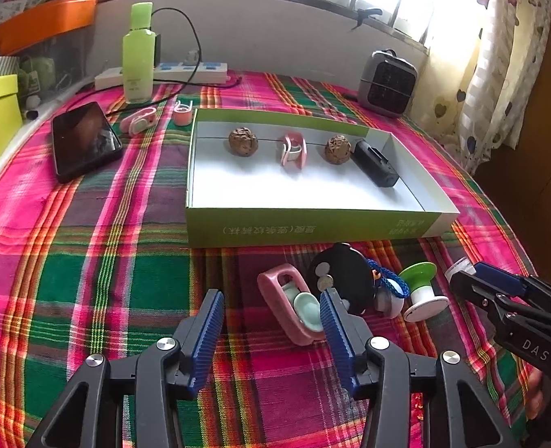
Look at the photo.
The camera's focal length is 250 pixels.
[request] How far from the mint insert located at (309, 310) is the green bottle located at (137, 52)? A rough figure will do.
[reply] 36 centimeters
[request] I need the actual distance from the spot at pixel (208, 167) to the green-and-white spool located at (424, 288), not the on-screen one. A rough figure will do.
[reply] 20 centimeters
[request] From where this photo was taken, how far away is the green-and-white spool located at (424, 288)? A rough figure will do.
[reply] 14 centimeters
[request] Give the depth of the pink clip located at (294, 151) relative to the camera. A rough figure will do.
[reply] 24 centimeters
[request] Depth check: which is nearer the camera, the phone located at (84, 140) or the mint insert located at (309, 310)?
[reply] the mint insert
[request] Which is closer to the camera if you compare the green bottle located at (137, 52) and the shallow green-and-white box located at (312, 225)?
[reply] the shallow green-and-white box
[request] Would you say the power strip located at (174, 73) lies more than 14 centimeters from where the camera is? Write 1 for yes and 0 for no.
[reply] 1
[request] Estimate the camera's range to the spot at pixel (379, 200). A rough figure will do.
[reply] 23 centimeters
